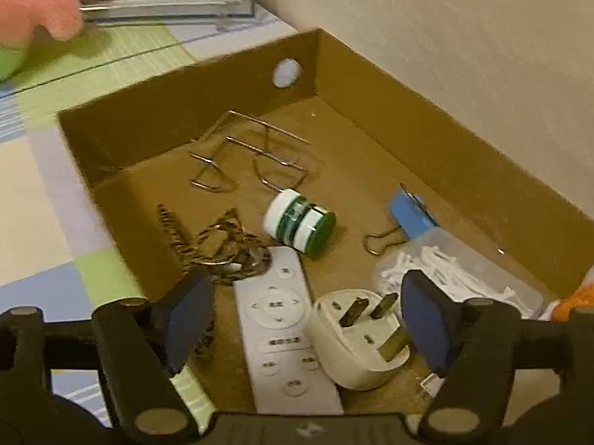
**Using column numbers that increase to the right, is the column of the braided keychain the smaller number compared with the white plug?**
yes

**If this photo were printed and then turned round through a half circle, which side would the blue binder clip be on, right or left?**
left

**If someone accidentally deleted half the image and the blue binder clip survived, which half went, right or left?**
left

